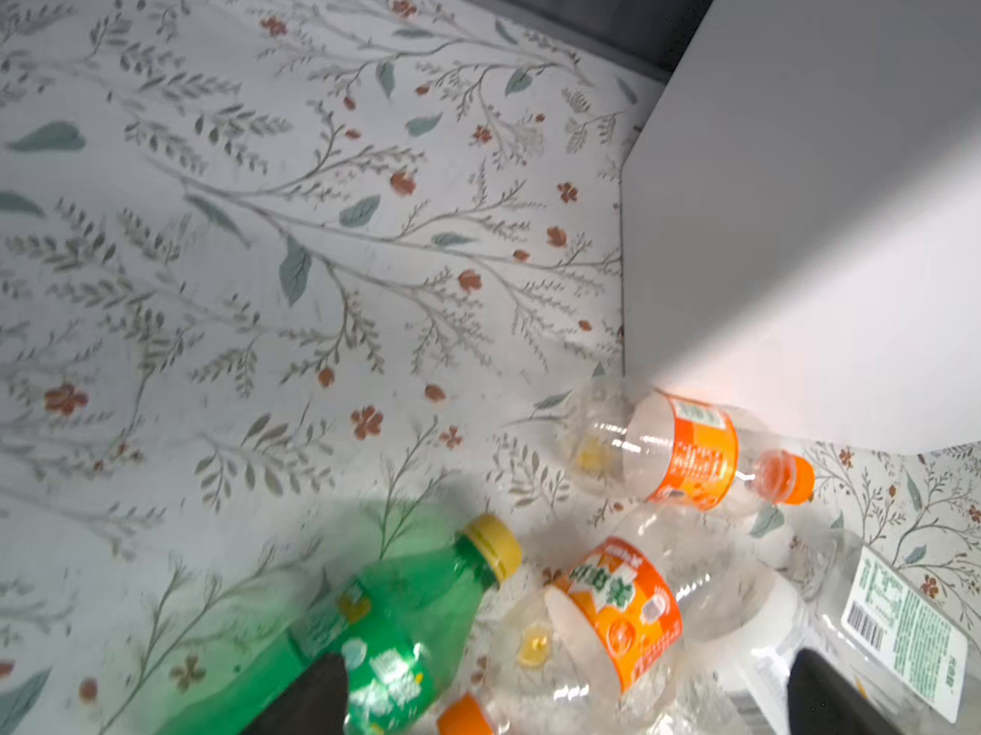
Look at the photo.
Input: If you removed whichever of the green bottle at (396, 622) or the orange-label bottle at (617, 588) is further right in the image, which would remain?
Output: The green bottle
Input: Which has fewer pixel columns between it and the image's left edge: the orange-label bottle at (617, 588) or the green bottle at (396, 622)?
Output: The green bottle
